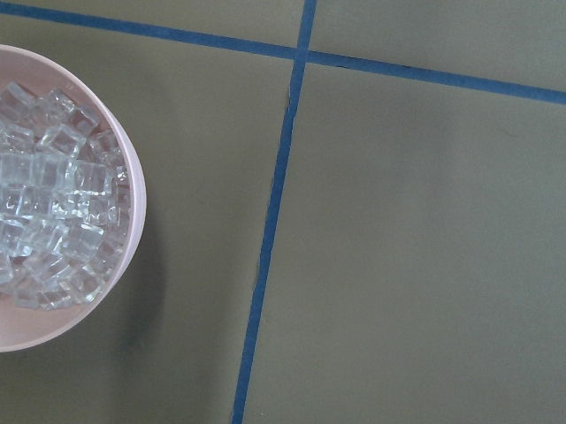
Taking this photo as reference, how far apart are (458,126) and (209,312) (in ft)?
0.877

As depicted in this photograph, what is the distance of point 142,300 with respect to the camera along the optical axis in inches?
14.19

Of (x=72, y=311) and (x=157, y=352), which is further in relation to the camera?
(x=157, y=352)

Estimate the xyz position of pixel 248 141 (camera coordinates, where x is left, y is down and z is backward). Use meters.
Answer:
(0.031, -0.060, -0.352)

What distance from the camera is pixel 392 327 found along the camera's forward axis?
1.162 ft

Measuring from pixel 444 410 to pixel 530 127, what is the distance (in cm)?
25.4

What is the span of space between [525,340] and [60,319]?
0.375 meters

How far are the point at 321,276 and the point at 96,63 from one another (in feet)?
0.885

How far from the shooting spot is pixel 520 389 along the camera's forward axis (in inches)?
13.86

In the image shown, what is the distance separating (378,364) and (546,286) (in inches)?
6.23

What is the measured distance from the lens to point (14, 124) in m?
0.312

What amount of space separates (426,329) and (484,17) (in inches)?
10.62

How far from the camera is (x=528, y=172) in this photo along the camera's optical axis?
345mm

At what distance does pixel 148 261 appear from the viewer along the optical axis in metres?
0.359

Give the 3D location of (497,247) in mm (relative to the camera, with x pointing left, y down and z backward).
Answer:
(-182, 32, -349)

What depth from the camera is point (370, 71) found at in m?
0.347

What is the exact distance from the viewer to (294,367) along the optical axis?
1.176 feet

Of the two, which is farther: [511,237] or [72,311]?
[511,237]

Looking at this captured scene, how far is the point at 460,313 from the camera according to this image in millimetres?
352

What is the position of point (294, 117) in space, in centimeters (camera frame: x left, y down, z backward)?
(-0.9, -8.0, -35.0)
